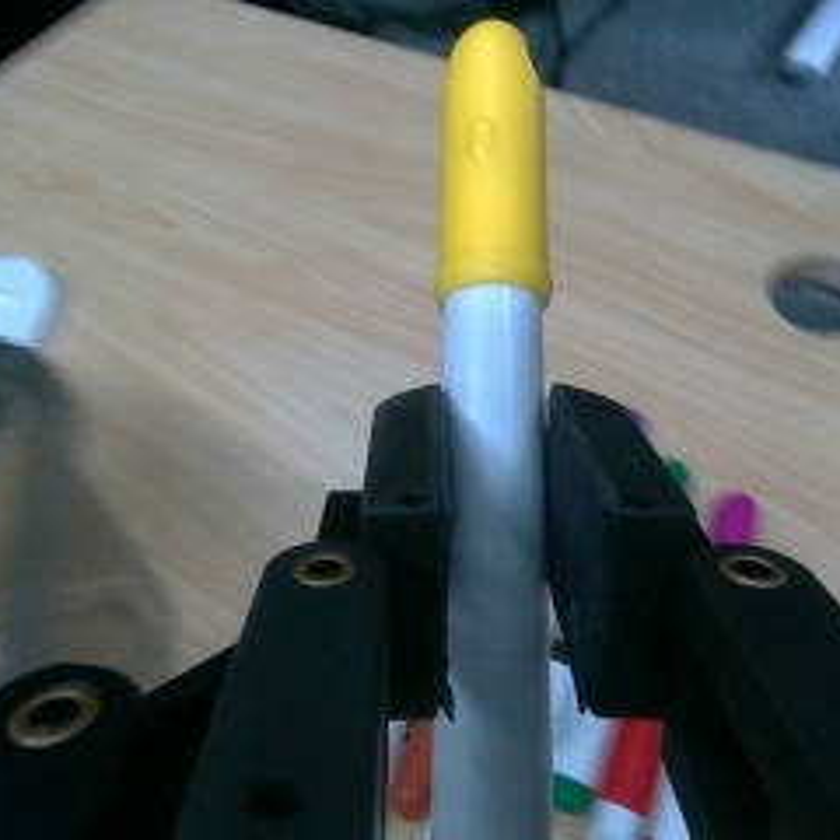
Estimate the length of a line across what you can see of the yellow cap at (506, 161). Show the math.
Physical size ≈ 1.5 cm
Endpoints: (443, 160), (544, 163)
Size in the image = √((544 - 443)² + (163 - 160)²) = 101 px
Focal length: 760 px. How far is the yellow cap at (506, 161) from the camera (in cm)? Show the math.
Depth = focal length × physical size / size in the image = 760 × 1.5 / 101 = 11.3 cm
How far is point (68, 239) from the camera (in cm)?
43.2
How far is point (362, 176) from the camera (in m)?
0.43
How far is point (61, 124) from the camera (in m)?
0.50
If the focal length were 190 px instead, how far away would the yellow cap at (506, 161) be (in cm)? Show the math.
Depth = focal length × physical size / size in the image = 190 × 1.5 / 101 = 2.8 cm
